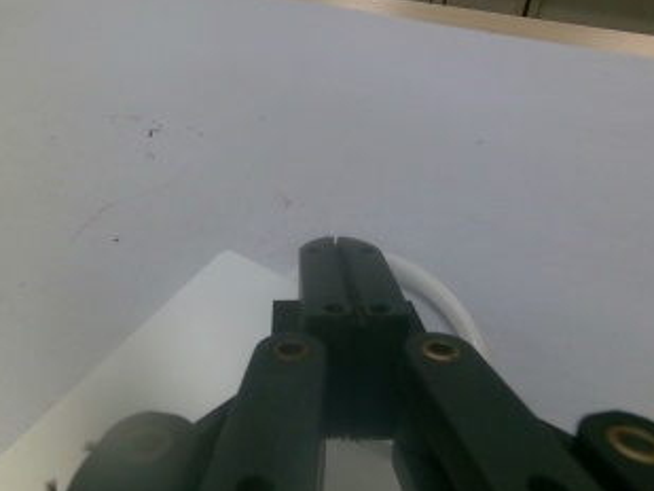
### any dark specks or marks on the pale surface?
Yes, there are a few dark specks and marks on it.

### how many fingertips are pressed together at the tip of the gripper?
There are two fingertips.

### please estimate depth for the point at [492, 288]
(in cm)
17.2 cm.

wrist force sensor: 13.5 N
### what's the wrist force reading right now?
The wrist force sensor reads 13.5 N.

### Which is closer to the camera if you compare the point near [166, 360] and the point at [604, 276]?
Looks like the point near [166, 360].

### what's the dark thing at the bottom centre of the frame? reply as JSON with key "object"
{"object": "robot gripper"}

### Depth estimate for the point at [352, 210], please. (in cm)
The depth is 20.3 cm.

